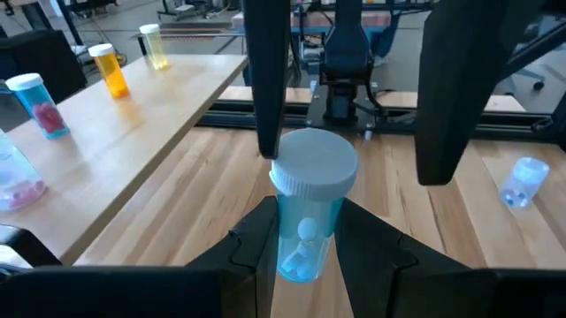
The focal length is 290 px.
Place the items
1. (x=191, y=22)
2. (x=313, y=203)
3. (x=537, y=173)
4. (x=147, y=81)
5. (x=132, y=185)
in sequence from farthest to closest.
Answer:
(x=191, y=22), (x=147, y=81), (x=537, y=173), (x=132, y=185), (x=313, y=203)

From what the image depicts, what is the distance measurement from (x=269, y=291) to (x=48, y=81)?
3549 mm

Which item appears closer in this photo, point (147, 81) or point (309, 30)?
point (147, 81)

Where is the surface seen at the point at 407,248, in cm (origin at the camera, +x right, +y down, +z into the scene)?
(2.9, 2.0, 6.6)

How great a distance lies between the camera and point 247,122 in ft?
1.861

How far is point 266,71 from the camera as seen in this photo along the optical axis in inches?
2.92

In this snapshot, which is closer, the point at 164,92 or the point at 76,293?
the point at 76,293

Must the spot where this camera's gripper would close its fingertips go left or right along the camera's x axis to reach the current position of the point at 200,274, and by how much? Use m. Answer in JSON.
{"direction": "left", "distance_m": 0.020}

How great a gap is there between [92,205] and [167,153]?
0.083 meters

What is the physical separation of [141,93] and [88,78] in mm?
3555

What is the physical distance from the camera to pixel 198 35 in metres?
3.777

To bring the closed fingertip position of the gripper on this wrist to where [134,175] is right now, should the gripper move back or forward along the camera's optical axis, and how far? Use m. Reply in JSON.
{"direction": "forward", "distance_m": 0.131}

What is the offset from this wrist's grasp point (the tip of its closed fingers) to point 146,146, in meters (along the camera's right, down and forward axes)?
(-0.143, -0.034, 0.165)

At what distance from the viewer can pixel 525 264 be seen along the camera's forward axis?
310 mm

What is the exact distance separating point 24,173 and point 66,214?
0.182 feet

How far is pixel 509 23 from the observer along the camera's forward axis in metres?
0.066

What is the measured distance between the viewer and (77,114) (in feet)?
1.109

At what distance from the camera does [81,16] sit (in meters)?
4.110

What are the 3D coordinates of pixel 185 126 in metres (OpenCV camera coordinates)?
(-0.106, -0.037, 0.306)

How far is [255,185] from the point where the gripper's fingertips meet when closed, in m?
0.335

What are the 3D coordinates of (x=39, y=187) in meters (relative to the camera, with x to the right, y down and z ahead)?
(-0.201, 0.022, 0.232)

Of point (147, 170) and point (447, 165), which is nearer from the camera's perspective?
point (447, 165)

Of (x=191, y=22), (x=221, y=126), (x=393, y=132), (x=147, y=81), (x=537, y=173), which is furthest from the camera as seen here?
(x=191, y=22)

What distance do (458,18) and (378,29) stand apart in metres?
1.473

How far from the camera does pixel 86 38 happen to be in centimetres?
385.4

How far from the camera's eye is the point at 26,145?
0.287 meters
